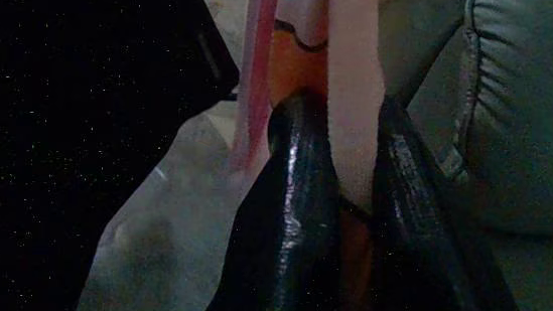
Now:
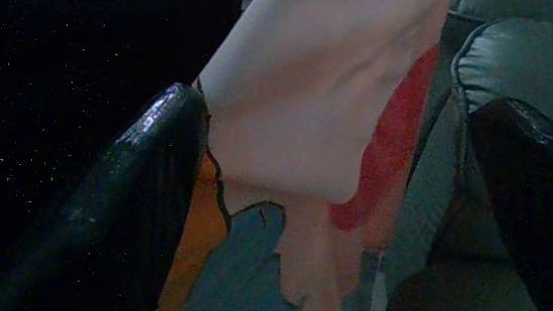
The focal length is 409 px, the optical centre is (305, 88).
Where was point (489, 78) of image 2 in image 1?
[510, 24]
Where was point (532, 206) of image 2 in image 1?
on the gripper
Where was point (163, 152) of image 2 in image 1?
on the gripper
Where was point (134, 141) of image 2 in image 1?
on the gripper
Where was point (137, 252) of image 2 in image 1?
on the gripper
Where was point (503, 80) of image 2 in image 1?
[528, 29]
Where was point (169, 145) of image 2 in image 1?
on the gripper
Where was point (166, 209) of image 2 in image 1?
on the gripper
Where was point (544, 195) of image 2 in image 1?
on the gripper
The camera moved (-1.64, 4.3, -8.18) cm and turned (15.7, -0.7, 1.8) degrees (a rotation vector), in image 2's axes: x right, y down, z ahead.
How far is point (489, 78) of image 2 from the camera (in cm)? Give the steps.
Same point in image 1: (510, 24)
Lens distortion: small
Corrected for the turn = (510, 24) rotated by (-15.7, 0.7, -1.8) degrees = (514, 130)
Shift in y = 130 − 78 = 52 px
Pixels from centre = 130 − 88 = 42 px
Depth = (focal length × move down − pixels from centre × move ahead) / shift = (409 × 4.3 − 42 × (-8.18)) / 52 = (1758.7 − (-343.56)) / 52 = 2102.26 / 52 = 40.4 cm
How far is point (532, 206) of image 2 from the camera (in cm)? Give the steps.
Same point in image 1: it moves with the camera, so can't triangulate
Depth ≈ 7.7 cm
